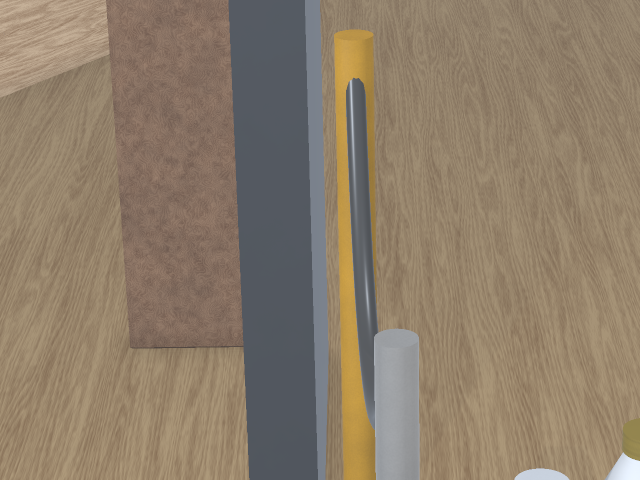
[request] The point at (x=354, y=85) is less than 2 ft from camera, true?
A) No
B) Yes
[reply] A
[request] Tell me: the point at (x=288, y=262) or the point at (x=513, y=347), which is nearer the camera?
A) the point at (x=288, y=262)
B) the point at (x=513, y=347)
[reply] A
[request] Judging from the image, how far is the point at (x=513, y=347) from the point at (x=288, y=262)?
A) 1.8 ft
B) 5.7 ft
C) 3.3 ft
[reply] C
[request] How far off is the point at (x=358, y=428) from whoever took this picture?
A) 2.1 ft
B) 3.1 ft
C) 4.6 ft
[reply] B
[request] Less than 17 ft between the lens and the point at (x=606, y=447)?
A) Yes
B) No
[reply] A
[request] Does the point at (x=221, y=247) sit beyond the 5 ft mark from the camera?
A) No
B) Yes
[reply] B
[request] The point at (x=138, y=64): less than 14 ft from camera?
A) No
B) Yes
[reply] B
